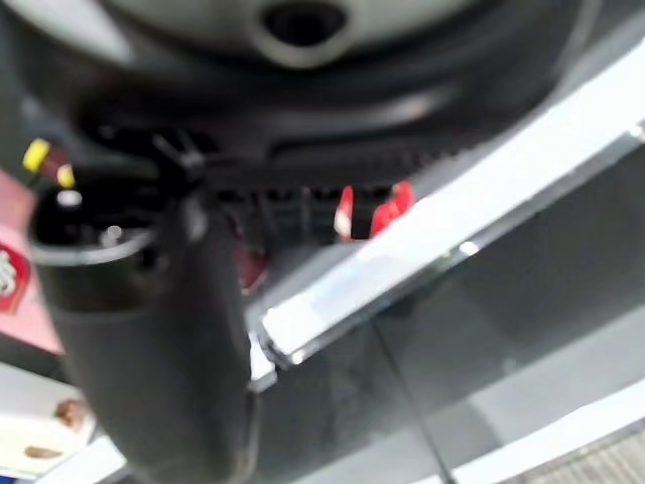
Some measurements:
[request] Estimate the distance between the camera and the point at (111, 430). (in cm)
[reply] 7cm
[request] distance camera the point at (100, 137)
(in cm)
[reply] 5cm
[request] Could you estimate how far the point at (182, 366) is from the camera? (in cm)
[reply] 6cm
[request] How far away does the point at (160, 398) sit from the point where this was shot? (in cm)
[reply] 6cm
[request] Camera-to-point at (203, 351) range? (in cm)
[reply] 6cm
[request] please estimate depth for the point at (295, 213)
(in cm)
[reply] 7cm
